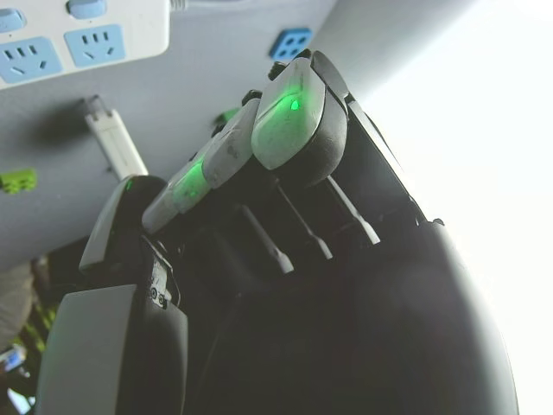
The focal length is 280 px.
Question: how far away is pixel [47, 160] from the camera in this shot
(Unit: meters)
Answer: 0.353 m.

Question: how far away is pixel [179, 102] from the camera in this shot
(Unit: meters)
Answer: 0.383 m.

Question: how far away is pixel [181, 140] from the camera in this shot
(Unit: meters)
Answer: 0.497 m.

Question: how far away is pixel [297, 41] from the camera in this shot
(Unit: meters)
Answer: 0.378 m.

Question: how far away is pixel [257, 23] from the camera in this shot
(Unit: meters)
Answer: 0.314 m.

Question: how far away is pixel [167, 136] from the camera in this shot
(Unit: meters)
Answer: 0.456 m.

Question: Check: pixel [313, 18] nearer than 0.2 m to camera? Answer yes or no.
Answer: No.

